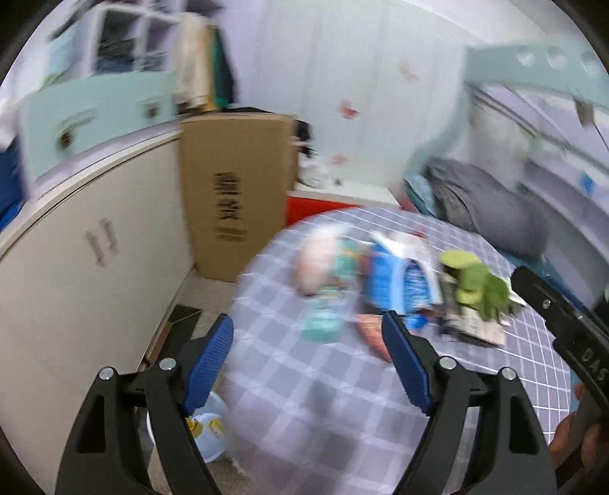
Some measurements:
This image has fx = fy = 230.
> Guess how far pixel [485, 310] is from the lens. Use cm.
22.0
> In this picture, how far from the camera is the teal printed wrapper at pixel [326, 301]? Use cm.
25.2
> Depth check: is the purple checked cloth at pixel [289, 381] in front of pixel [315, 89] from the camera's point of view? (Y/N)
Y.
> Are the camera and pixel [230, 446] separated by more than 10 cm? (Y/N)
Y.
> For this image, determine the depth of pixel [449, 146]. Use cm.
130.5
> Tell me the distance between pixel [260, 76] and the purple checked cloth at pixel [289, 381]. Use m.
1.584
